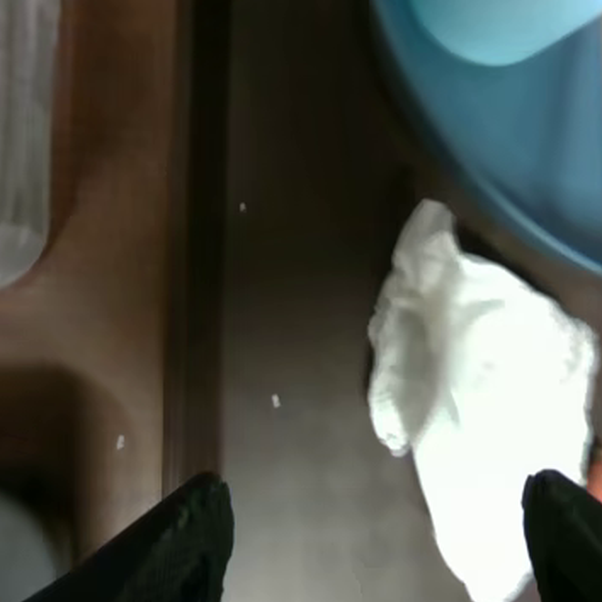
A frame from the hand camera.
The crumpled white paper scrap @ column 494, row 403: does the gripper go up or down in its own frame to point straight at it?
down

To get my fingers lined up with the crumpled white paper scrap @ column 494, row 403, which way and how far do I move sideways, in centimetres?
right 3.5

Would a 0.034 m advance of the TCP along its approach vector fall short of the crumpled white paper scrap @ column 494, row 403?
Yes.

